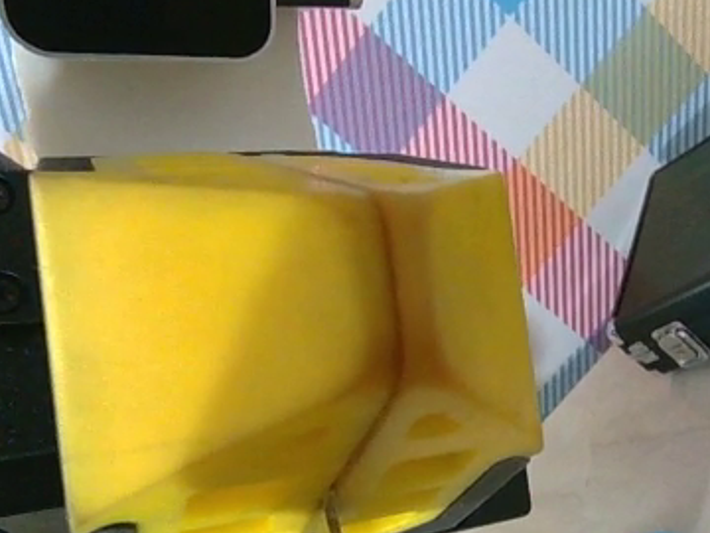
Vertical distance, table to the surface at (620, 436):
0 mm
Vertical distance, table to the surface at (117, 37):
368 mm
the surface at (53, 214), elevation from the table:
349 mm
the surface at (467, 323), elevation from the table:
318 mm
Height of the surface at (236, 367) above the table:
331 mm
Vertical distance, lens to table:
339 mm
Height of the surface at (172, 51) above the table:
361 mm
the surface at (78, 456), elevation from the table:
336 mm
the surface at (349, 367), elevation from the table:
324 mm
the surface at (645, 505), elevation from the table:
0 mm
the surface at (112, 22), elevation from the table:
370 mm
